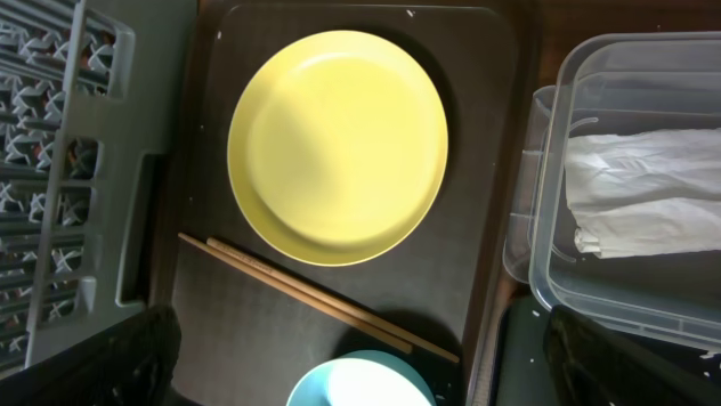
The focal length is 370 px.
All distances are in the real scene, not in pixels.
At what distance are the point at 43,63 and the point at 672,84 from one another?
559 mm

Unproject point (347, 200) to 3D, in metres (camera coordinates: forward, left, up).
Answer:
(0.306, 0.011, 0.002)

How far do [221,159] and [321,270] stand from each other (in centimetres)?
14.2

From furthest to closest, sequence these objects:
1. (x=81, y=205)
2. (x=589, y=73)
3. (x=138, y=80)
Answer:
1. (x=138, y=80)
2. (x=81, y=205)
3. (x=589, y=73)

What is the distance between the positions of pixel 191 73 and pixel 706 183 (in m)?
0.416

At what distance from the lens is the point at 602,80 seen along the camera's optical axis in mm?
210

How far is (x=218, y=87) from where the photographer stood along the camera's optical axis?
34.9 centimetres

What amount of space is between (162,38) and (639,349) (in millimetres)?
393

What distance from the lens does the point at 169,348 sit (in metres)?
0.092

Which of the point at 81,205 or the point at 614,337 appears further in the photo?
the point at 81,205

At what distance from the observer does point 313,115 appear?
31.6cm

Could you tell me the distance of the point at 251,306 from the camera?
33.5cm

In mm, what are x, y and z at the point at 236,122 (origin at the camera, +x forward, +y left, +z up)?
(322, 108, 70)

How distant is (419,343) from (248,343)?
157mm

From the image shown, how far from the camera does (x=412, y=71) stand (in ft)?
0.917

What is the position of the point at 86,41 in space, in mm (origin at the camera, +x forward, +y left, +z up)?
(285, 216, 127)

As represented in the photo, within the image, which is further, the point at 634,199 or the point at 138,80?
the point at 138,80

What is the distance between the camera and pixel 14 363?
1.059ft

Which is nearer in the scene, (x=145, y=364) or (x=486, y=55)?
(x=145, y=364)

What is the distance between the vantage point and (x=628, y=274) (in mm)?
242

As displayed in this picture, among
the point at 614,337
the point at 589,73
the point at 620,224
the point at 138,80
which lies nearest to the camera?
the point at 614,337

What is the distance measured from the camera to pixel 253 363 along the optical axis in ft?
1.097

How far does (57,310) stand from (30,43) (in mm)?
306
